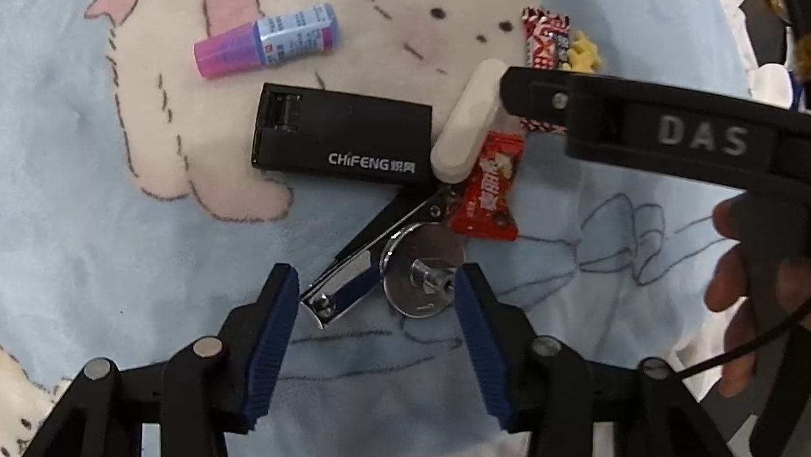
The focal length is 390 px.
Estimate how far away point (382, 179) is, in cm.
14.4
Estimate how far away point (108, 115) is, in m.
0.131
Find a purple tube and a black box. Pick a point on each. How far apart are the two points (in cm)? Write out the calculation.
Purple tube: at (274, 39), depth ~ 13.4 cm
Black box: at (306, 131), depth ~ 14.0 cm
Gap across the image ~ 3.6 cm
Depth gap = 14.0 - 13.4 = 0.6 cm
Straight-line distance = sqrt(gap across the image**2 + depth gap**2) = sqrt(3.6**2 + 0.6**2) = 3.6 cm
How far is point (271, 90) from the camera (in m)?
0.140
